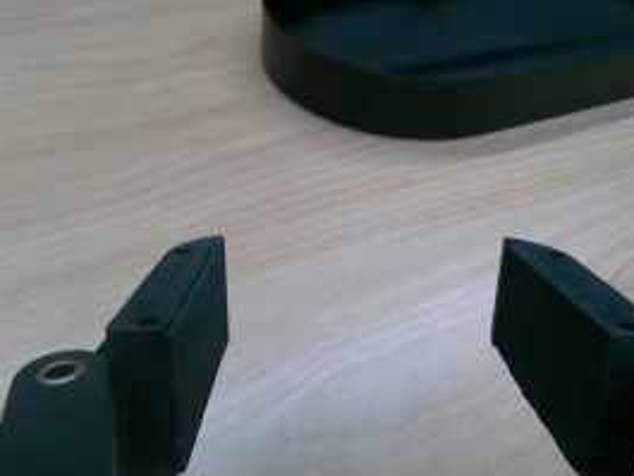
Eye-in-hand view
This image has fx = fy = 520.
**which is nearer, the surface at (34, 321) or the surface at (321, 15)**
Should be the surface at (34, 321).

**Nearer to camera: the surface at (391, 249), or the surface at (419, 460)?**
Going with the surface at (419, 460).

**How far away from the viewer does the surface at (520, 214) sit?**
About 20.9 centimeters.

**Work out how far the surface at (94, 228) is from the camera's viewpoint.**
Looks like 18.9 centimeters.

